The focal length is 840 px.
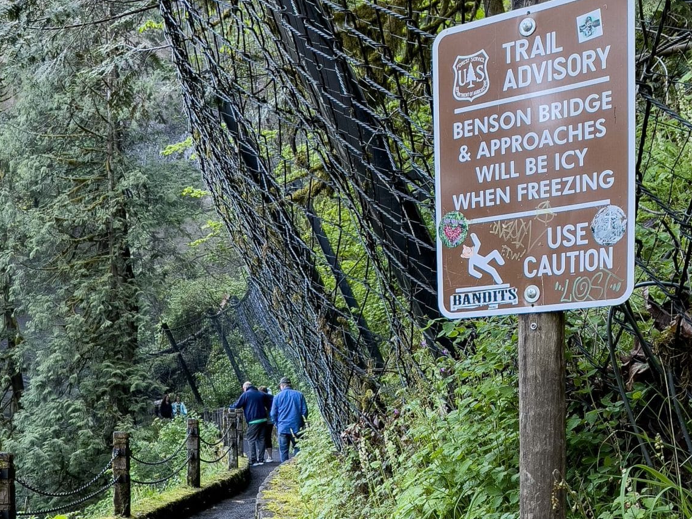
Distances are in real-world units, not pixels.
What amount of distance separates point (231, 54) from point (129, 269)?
1527 centimetres

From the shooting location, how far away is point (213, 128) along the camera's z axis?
559 cm

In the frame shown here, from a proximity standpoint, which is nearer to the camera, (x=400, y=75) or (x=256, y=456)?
(x=400, y=75)

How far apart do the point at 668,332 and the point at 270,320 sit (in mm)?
6589

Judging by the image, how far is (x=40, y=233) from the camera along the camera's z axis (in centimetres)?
1806

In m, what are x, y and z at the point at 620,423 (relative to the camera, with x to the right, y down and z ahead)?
(0.94, 0.56, 2.86)

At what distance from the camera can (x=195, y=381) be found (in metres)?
23.1

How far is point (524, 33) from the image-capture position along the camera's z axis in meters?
2.33

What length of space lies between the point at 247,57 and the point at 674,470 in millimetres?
2879

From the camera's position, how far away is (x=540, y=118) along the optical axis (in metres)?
2.28

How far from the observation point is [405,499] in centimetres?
345

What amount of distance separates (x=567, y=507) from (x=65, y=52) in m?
11.4

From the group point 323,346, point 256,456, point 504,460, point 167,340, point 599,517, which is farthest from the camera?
point 167,340

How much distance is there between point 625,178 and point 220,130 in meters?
3.73

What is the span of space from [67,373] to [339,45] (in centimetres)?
1603

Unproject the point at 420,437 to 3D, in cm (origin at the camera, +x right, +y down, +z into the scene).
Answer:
(33, 78, 366)

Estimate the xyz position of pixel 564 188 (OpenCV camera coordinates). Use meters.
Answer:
(0.57, -0.18, 2.22)

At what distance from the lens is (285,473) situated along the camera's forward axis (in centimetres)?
858

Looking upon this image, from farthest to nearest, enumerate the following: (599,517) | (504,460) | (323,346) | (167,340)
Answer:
(167,340), (323,346), (504,460), (599,517)

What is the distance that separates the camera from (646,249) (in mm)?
3722

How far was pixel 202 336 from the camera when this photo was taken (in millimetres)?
21319

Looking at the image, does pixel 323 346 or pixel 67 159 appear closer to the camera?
pixel 323 346

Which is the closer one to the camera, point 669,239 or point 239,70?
point 669,239
